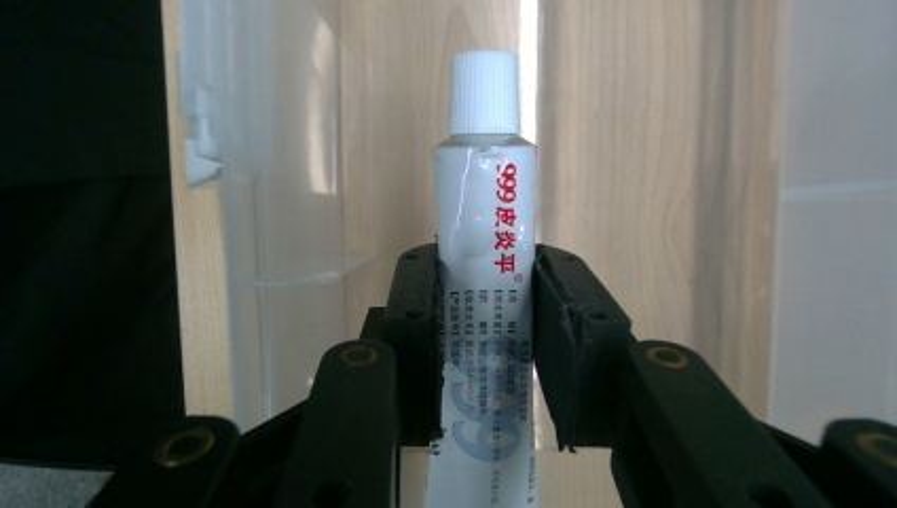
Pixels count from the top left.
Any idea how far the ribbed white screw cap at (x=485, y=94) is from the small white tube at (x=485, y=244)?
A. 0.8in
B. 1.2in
B.
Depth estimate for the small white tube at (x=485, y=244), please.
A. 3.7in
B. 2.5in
A.
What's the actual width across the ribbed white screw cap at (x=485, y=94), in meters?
0.014m
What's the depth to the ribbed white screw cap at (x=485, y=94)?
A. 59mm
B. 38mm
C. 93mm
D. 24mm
C.
